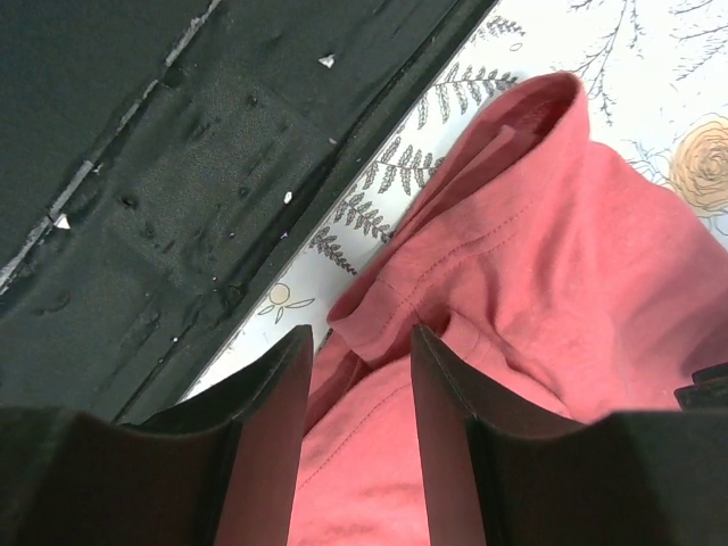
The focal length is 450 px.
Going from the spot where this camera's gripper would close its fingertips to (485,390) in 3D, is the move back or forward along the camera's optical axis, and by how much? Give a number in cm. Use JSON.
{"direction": "back", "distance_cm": 5.9}

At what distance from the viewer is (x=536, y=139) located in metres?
0.15

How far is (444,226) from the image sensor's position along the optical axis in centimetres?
16.1

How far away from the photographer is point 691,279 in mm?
182

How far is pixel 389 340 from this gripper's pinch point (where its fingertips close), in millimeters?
23

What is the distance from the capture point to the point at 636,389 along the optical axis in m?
0.20

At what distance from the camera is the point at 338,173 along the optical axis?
6.68 inches

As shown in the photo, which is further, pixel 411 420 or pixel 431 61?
pixel 411 420

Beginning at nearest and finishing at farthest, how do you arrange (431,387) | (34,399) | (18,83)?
(431,387), (18,83), (34,399)

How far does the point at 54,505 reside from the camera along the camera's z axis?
3.2cm

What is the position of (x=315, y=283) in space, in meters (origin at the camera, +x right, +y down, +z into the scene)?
(-0.019, 0.002, 0.175)

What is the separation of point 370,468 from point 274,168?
0.13m

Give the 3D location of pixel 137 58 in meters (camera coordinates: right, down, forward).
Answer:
(-0.077, -0.075, 0.150)

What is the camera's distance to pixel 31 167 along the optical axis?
0.15 m

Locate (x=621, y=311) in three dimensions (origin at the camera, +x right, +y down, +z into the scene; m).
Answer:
(0.107, 0.014, 0.184)

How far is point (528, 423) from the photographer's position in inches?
2.75

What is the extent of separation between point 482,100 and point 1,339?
7.92 inches

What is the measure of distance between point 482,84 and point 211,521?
0.538ft

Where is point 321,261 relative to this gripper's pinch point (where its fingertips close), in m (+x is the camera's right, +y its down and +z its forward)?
(-0.015, -0.026, 0.024)

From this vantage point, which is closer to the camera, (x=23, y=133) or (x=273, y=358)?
(x=273, y=358)

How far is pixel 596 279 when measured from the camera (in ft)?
0.57

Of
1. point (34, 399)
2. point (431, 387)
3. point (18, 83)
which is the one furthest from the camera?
point (34, 399)

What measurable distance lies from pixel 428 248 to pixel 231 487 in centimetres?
11.9

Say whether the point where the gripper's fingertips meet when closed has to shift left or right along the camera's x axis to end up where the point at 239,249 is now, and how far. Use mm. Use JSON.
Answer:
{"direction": "left", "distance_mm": 46}

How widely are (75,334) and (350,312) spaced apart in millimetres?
105

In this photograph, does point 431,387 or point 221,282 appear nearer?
point 431,387

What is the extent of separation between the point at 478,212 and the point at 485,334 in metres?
0.05
